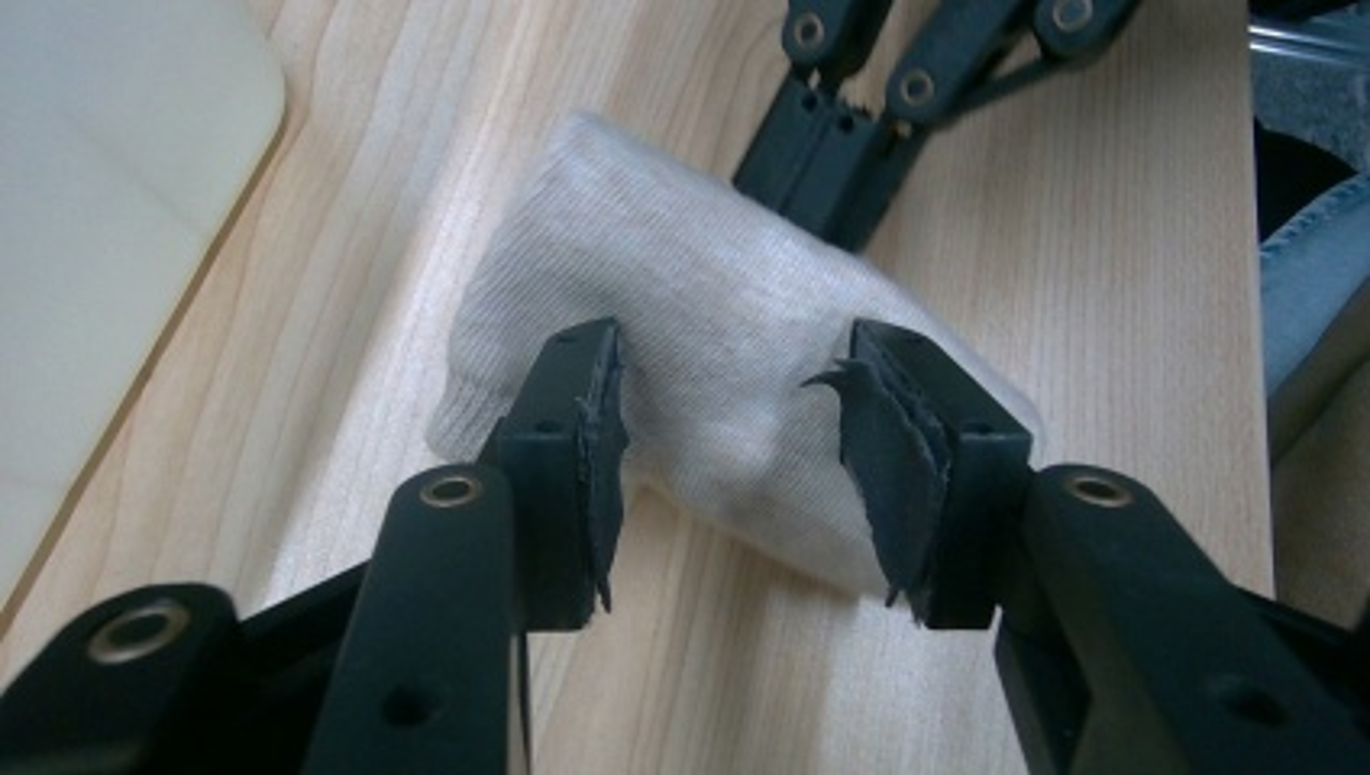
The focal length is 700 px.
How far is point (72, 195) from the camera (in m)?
0.117
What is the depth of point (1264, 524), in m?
0.139
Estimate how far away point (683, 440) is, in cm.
9.9
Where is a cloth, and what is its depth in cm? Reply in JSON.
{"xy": [634, 243], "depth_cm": 8.6}
